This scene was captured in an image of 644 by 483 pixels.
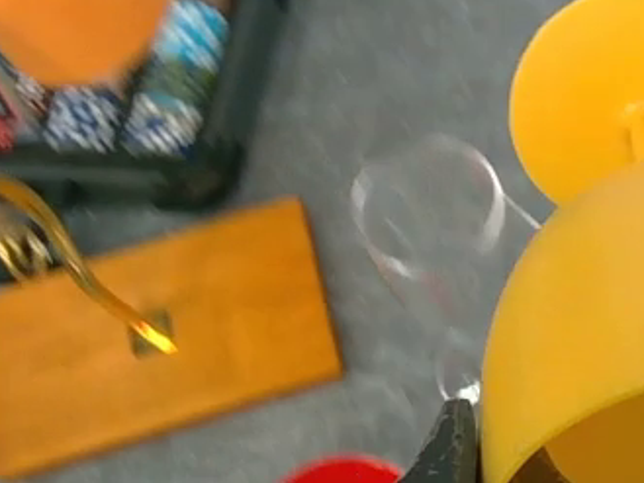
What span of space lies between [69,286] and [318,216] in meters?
0.16

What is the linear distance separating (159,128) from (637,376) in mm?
484

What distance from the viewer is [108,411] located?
521mm

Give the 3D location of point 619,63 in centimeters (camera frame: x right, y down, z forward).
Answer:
(8.0, -4.8, 22.2)

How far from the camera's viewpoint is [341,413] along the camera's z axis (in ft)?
1.64

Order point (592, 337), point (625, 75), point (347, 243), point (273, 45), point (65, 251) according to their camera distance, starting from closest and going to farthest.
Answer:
point (592, 337)
point (625, 75)
point (65, 251)
point (347, 243)
point (273, 45)

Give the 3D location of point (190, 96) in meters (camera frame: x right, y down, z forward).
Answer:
(-0.076, -0.087, 0.553)

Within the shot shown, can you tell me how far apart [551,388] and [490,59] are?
507mm

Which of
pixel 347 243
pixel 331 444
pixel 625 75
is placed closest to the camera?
pixel 625 75

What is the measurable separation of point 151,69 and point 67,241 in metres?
0.15

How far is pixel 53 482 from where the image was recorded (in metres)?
0.53

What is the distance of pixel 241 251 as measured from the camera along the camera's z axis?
1.774ft

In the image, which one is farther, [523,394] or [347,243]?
[347,243]

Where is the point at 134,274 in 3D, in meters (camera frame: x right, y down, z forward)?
(-0.112, 0.022, 0.555)

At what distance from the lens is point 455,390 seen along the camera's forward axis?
0.48 metres

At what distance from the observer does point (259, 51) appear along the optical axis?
1.977 ft

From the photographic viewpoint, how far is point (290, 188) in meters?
0.57

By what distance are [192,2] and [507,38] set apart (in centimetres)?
20.5

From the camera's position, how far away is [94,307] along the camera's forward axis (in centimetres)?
55.3

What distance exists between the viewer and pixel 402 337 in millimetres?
508

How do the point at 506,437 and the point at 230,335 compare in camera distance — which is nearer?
the point at 506,437

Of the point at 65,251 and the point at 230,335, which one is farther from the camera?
the point at 230,335

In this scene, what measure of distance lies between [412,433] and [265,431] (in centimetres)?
8.8
